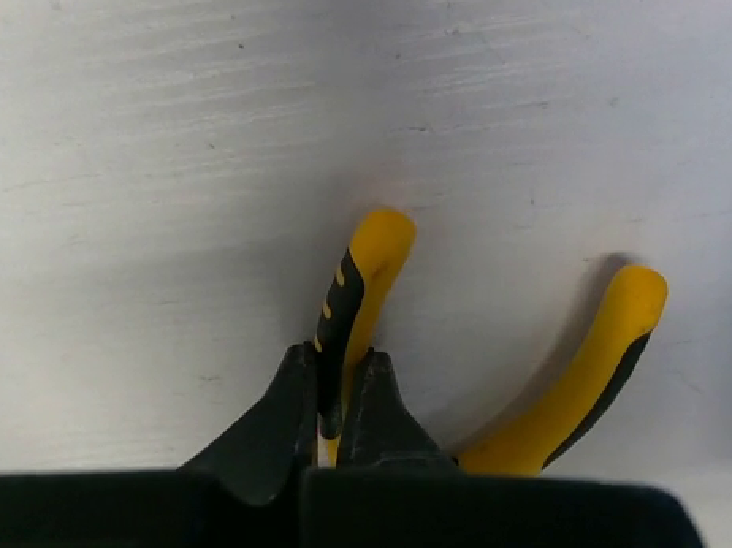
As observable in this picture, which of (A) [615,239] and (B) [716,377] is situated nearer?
(A) [615,239]

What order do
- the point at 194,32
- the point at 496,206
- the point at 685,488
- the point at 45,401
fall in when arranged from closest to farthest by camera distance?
the point at 194,32
the point at 496,206
the point at 45,401
the point at 685,488

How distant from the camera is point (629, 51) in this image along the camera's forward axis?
0.120 m

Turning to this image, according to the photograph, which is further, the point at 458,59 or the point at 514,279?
the point at 514,279

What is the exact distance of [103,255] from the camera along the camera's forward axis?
13.6 centimetres

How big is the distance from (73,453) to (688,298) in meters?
0.164

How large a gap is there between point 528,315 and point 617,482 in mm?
119

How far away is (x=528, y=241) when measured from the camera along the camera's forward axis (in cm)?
14.0

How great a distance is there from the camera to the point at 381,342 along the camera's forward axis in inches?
5.98

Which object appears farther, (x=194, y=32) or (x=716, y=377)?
(x=716, y=377)

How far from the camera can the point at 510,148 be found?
12.8 cm

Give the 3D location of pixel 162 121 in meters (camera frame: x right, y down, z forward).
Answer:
(-0.040, -0.030, 0.122)

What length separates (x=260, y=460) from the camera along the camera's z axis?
0.081 metres

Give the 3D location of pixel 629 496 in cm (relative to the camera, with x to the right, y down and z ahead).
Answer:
(1.4, 1.2, 3.3)

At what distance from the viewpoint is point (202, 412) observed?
161mm

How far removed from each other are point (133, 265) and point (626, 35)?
11.1 centimetres

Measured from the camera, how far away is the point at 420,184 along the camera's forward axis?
13.1 cm

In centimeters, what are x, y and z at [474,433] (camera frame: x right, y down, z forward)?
(3.0, 4.4, 17.0)

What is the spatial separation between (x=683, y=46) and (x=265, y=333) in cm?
10.7

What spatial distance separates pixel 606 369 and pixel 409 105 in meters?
0.076

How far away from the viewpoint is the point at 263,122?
12.3cm

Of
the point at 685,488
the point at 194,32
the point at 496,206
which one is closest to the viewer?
the point at 194,32
